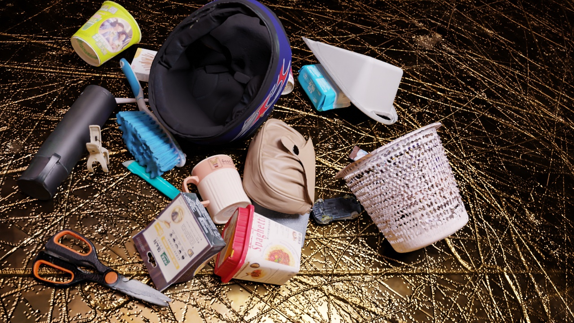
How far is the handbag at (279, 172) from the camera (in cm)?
81.1
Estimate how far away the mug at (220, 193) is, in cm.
76.5
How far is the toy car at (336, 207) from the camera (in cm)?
83.6
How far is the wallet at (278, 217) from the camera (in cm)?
80.3
